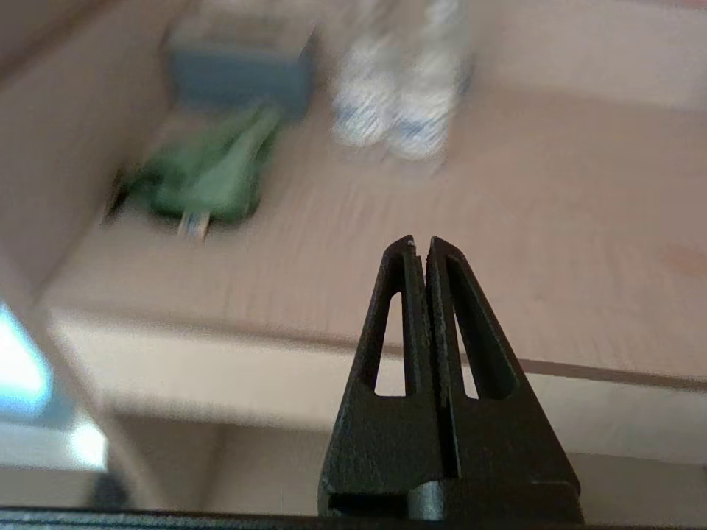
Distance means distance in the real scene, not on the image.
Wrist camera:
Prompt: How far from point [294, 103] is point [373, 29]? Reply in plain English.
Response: Taking depth into account, point [373, 29] and point [294, 103] are 6.6 in apart.

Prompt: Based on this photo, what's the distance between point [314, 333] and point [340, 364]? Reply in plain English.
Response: Point [314, 333] and point [340, 364] are 1.4 in apart.

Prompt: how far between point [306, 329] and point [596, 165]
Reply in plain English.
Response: As the crow flies, point [306, 329] to point [596, 165] is 17.9 in.

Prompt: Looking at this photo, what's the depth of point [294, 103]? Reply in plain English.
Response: Point [294, 103] is at a depth of 23.2 in.

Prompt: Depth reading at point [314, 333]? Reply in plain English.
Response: Relative to the camera, point [314, 333] sits at a depth of 15.8 in.

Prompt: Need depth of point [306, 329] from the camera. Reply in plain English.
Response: The z-distance from the camera to point [306, 329] is 15.9 in.

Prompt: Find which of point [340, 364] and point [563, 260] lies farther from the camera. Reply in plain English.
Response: Between point [340, 364] and point [563, 260], the object deeper in the scene is point [563, 260].

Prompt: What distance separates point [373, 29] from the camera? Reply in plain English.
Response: Looking through the camera, point [373, 29] is about 17.7 in away.

